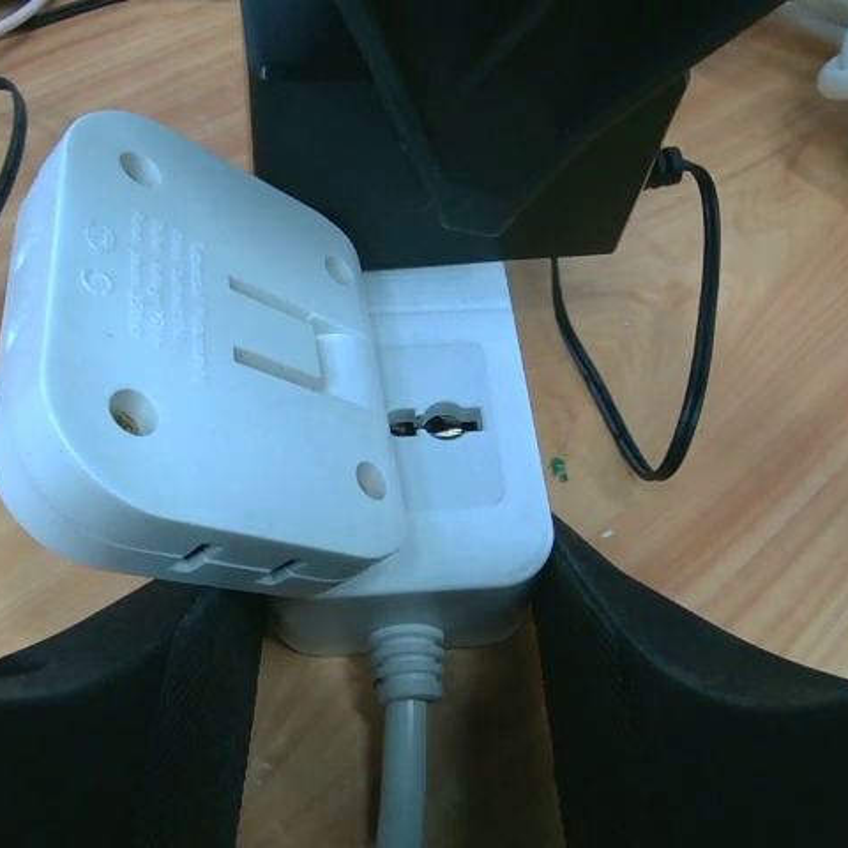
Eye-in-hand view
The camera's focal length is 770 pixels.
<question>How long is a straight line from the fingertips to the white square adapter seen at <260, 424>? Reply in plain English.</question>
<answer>Distance from the claw tips to the white square adapter seen at <260, 424> is estimated at 2.2 in.</answer>
